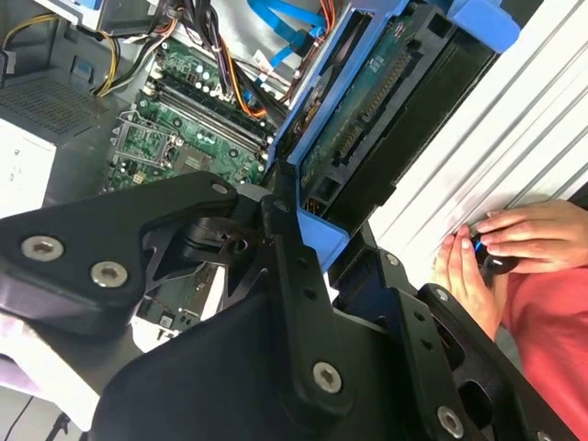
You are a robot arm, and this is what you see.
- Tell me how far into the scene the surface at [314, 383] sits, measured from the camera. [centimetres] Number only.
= 6.1
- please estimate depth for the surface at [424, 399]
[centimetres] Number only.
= 6.9
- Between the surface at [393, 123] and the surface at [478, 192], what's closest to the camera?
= surface at [393, 123]
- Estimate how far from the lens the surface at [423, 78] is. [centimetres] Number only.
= 10.2
